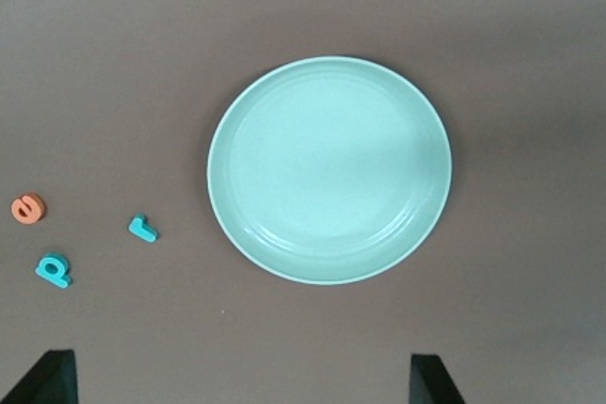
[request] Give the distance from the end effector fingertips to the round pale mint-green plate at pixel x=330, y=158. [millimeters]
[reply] 326 mm
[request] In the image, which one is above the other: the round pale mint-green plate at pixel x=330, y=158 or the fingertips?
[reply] the round pale mint-green plate at pixel x=330, y=158
